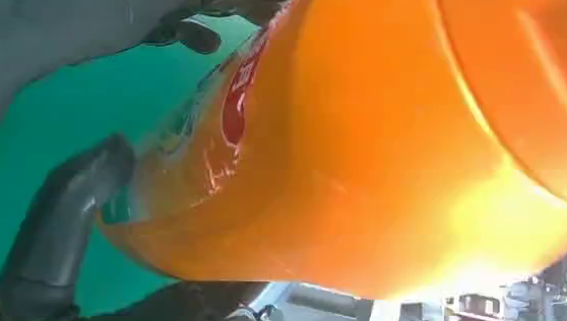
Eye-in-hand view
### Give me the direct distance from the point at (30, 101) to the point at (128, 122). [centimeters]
Close to 10.4 cm.

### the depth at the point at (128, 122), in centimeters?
The point at (128, 122) sits about 42.9 cm away.

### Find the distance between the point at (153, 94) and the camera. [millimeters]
Looks like 459 mm.

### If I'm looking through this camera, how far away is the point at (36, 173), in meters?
0.340 m, roughly.

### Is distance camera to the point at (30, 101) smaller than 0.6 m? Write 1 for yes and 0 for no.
1

